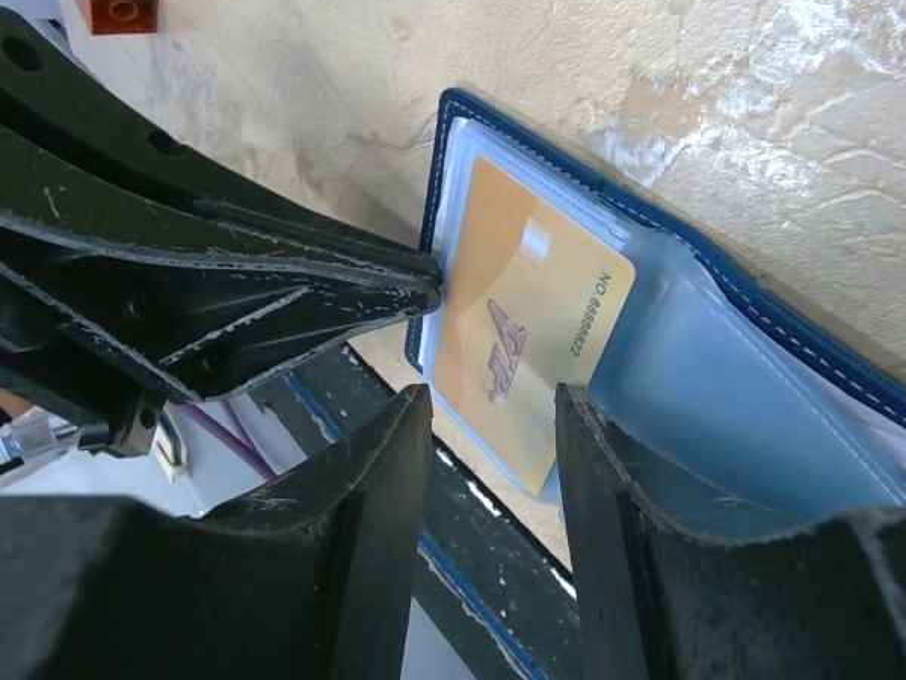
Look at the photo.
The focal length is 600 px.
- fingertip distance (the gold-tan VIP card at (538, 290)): 0.029 m
